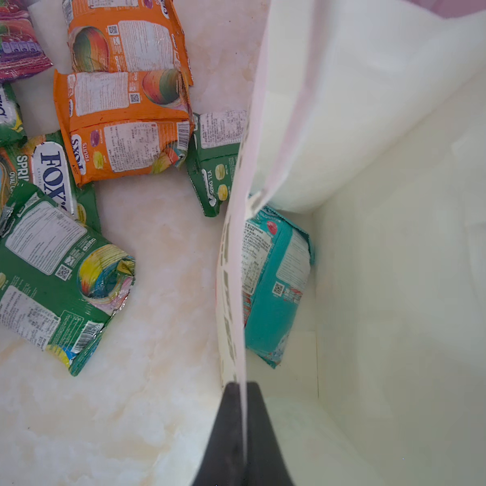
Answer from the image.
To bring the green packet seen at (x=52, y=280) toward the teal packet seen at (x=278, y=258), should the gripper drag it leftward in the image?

no

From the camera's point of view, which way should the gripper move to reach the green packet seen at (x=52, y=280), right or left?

left

